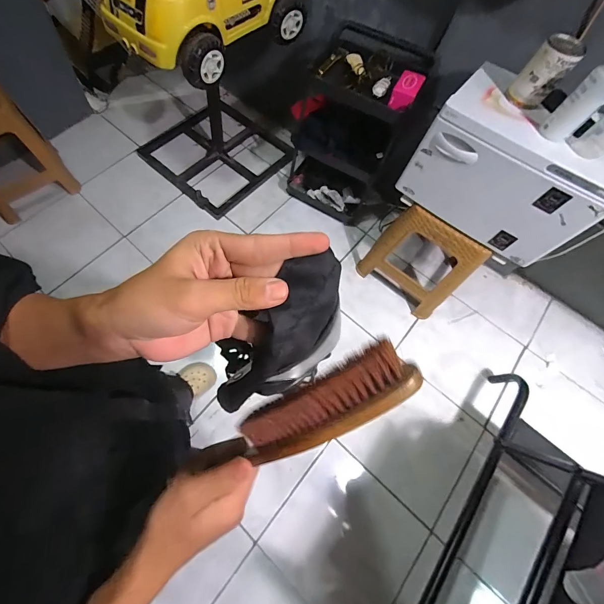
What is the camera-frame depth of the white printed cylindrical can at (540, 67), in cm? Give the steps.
Edges: (573, 36), (515, 106)
True size across the line of sight ≈ 22.3 cm
Apparent size = √((573 − 515)² + (106 − 36)²) = 91 px
Focal length ≈ 330 px
Distance from the camera = focal length × true size / apparent size = 330 × 22.3 / 91 = 80.9 cm
